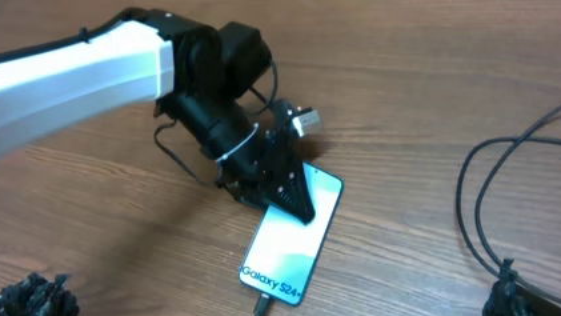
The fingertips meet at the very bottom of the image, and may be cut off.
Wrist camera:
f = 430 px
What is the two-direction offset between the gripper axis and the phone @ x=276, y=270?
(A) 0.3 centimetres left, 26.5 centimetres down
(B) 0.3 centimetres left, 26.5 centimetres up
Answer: A
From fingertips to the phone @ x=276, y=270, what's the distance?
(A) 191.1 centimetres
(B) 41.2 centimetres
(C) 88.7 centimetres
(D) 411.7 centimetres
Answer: B
